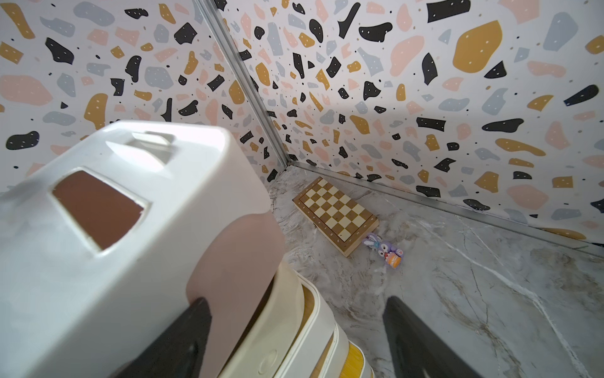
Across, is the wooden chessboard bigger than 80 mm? Yes.
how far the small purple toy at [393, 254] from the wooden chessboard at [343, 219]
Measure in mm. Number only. 147
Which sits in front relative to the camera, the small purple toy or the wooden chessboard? small purple toy
